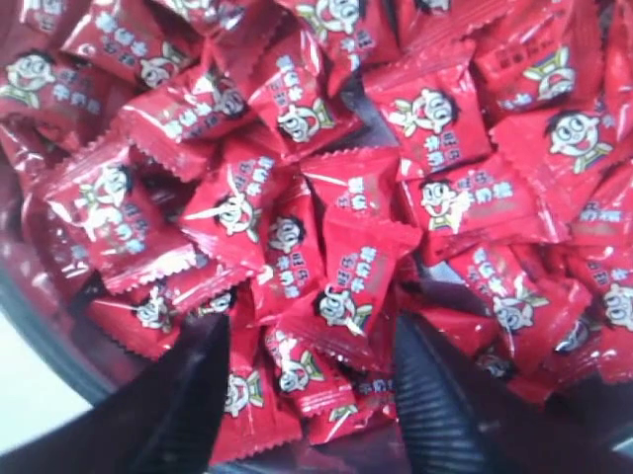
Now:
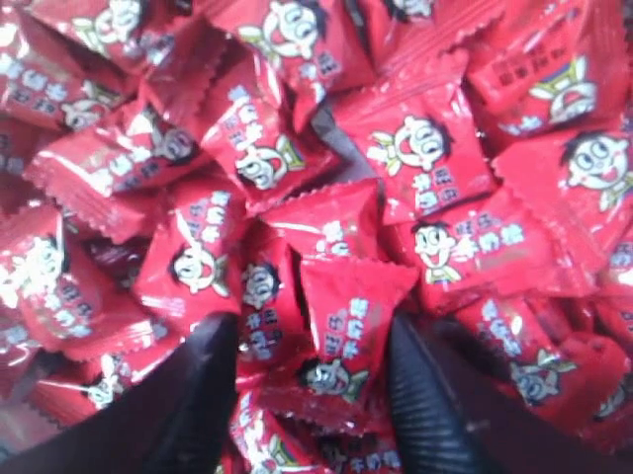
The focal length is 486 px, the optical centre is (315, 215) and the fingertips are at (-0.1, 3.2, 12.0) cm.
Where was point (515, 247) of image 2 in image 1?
[504, 200]
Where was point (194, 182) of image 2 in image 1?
[245, 144]
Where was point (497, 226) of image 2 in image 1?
[490, 183]
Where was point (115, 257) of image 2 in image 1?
[164, 197]
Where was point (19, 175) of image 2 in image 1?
[95, 114]
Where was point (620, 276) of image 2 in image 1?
[588, 229]
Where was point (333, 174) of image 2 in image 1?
[358, 134]
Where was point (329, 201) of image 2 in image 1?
[355, 163]
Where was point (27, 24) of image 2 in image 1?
out of view
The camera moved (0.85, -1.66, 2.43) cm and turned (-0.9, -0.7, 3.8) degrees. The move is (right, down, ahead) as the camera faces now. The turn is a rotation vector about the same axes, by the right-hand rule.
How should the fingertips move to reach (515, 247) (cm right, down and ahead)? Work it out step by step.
In image 1: (504, 200)
Lens distortion: small
With the camera's turn undone = (504, 200) rotated by (0.9, 0.7, -3.8) degrees = (509, 180)
Parallax in y = 180 - 247 = -67 px
Pixels from centre = 180 - 215 = -35 px
Depth = (focal length * move down - pixels from centre * move ahead) / parallax = (486 * (-1.66) - (-35) * 2.43) / (-67) = (-806.76 - (-85.05)) / (-67) = -721.71 / (-67) = 10.8 cm
Right of the camera = (x - centre x) * depth / focal length = (515 - 315) * 10.8 / 486 = 4.4 cm
Down from the camera = (y - centre y) * depth / focal length = (247 - 215) * 10.8 / 486 = 0.7 cm
Offset = (right, down, depth) - fingertips = (4.4, 0.7, 10.8) - (-0.1, 3.2, 12.0) = (4.5, -2.5, -1.2) cm
Between the fingers? no
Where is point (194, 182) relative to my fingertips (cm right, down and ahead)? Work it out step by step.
In image 1: (245, 144)
Lens distortion: small
With the camera's turn undone = (245, 144) rotated by (0.9, 0.7, -3.8) degrees = (246, 141)
Parallax in x = 246 - 194 = 52 px
Pixels from centre = 246 - 315 = -69 px
Depth = (focal length * move right - pixels from centre * move ahead) / parallax = (486 * 0.85 - (-69) * 2.43) / 52 = (413.1 - (-167.67)) / 52 = 580.77 / 52 = 11.2 cm
Right of the camera = (x - centre x) * depth / focal length = (194 - 315) * 11.2 / 486 = -2.8 cm
Down from the camera = (y - centre y) * depth / focal length = (182 - 215) * 11.2 / 486 = -0.8 cm
Offset = (right, down, depth) - fingertips = (-2.8, -0.8, 11.2) - (-0.1, 3.2, 12.0) = (-2.7, -4.0, -0.8) cm
Between the fingers? no
